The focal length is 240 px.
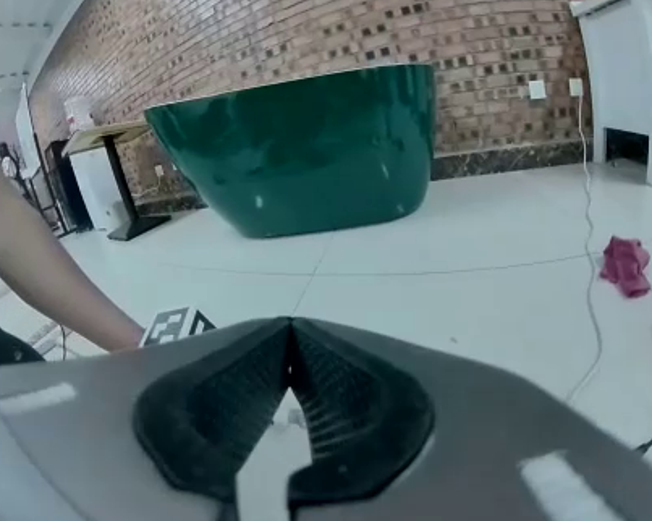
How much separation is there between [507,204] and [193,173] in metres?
1.190

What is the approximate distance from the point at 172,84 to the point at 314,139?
4.685 feet

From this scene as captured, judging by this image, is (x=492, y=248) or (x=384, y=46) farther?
(x=384, y=46)

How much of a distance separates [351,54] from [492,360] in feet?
4.294

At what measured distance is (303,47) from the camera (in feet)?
3.177

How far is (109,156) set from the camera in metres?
1.217

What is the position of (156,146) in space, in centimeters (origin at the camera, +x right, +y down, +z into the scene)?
(-136.1, -86.6, 153.4)

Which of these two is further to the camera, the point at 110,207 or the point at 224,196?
the point at 110,207

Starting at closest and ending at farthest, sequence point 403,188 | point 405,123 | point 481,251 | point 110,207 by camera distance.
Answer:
point 481,251 < point 405,123 < point 403,188 < point 110,207

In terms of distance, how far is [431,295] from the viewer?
21.11 inches

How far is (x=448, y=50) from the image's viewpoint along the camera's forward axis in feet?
2.778

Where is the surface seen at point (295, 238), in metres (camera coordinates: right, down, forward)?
(-0.115, -0.080, 0.924)

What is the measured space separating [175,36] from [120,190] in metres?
1.185

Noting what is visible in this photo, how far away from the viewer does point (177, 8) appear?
35.04 inches

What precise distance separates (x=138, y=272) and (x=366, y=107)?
108.1 cm

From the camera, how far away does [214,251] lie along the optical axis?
0.958 metres

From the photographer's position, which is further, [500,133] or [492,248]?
[500,133]

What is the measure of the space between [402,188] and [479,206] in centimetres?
31.6

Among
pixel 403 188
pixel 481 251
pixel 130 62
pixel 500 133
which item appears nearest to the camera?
pixel 481 251

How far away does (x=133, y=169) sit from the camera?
5.699 feet

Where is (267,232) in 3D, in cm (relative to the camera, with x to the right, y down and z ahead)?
(-22.5, -10.6, 93.4)

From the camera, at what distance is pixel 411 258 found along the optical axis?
673 millimetres

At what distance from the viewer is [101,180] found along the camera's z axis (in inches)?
62.40
